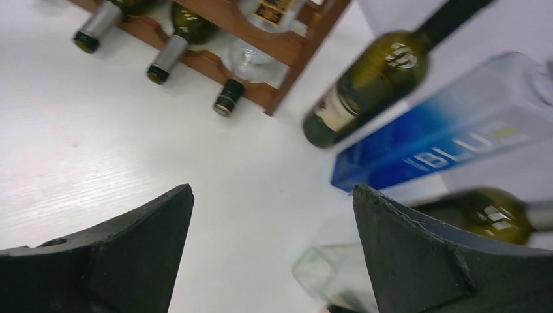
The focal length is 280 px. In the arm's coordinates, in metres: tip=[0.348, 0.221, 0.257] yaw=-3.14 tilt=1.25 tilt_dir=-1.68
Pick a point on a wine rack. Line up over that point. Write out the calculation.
Wine rack: pixel (293, 48)
Going straight down, the gripper lands at: (210, 230)
Gap right in the picture ~ 0.057 m
Gap up in the picture ~ 0.190 m
Picture right, in the arm's axes = (cos(yaw), sin(yaw)) = (cos(-3.14), sin(-3.14)) = (-1.000, -0.002)
Picture up, in the arm's axes = (-sin(yaw), cos(yaw)) = (0.002, -1.000)
Move = gap right * picture right + gap up * picture up = 0.057 * (-1.000, -0.002) + 0.190 * (0.002, -1.000) = (-0.057, -0.190) m
Target = tip + move = (0.348, 0.221) + (-0.057, -0.190) = (0.291, 0.031) m
Distance to move = sqrt((-0.057)**2 + (-0.190)**2) = 0.198 m
Lined up before moving (within 0.02 m)? 0.198 >= 0.02, so no
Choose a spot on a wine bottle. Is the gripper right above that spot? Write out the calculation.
Wine bottle: pixel (92, 32)
Going straight down, the gripper lands at: (210, 230)
Gap right in the picture ~ -0.174 m
Gap up in the picture ~ 0.235 m
Picture right, in the arm's axes = (cos(yaw), sin(yaw)) = (cos(-3.14), sin(-3.14)) = (-1.000, -0.002)
Picture up, in the arm's axes = (-sin(yaw), cos(yaw)) = (0.002, -1.000)
Move = gap right * picture right + gap up * picture up = -0.174 * (-1.000, -0.002) + 0.235 * (0.002, -1.000) = (0.174, -0.235) m
Target = tip + move = (0.348, 0.221) + (0.174, -0.235) = (0.522, -0.014) m
Distance to move = sqrt(0.174**2 + (-0.235)**2) = 0.292 m
Lined up (within 0.02 m)? 0.292 >= 0.02, so no
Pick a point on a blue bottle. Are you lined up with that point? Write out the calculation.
Blue bottle: pixel (486, 117)
Going straight down, the gripper lands at: (210, 230)
Gap right in the picture ~ 0.181 m
Gap up in the picture ~ 0.073 m
Picture right, in the arm's axes = (cos(yaw), sin(yaw)) = (cos(-3.14), sin(-3.14)) = (-1.000, -0.002)
Picture up, in the arm's axes = (-sin(yaw), cos(yaw)) = (0.002, -1.000)
Move = gap right * picture right + gap up * picture up = 0.181 * (-1.000, -0.002) + 0.073 * (0.002, -1.000) = (-0.181, -0.073) m
Target = tip + move = (0.348, 0.221) + (-0.181, -0.073) = (0.167, 0.148) m
Distance to move = sqrt((-0.181)**2 + (-0.073)**2) = 0.195 m
Lined up (within 0.02 m)? 0.195 >= 0.02, so no
